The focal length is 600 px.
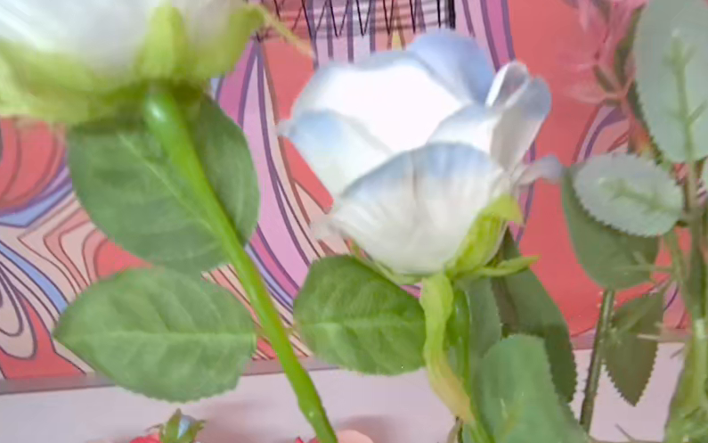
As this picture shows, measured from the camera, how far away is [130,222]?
0.413ft

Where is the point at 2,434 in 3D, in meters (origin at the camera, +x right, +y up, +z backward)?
(-0.361, -0.214, -0.670)

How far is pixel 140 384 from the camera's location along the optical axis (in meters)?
0.140

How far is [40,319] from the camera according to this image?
2.327 ft

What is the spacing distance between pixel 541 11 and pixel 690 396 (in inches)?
15.23

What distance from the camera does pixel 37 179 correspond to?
62.1 cm

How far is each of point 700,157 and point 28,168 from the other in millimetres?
608

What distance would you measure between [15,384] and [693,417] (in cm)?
77.4

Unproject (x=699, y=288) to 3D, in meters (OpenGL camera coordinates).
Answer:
(0.091, -0.016, -0.144)

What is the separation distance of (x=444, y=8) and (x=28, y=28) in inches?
16.54

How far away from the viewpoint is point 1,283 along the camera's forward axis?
2.265 feet

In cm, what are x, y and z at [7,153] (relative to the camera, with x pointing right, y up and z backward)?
(-30.3, 5.0, -61.0)

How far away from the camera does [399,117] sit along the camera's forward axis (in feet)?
0.376

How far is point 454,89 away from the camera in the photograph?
0.368 feet

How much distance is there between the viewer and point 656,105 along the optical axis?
0.144 m

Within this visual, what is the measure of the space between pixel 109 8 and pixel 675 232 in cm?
13.3

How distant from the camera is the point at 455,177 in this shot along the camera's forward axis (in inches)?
4.12
